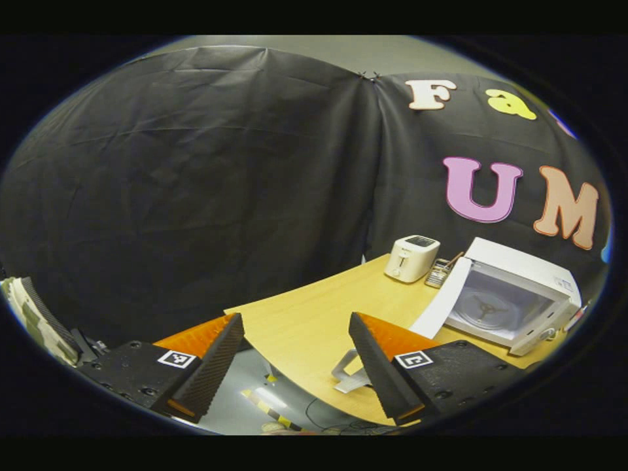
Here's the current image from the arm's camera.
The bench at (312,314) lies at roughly 49.6cm from the camera.
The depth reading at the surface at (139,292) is 48.2cm.
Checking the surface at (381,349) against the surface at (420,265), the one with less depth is the surface at (381,349).
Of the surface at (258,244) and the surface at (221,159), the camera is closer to the surface at (221,159).
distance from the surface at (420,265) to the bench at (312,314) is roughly 40.7cm
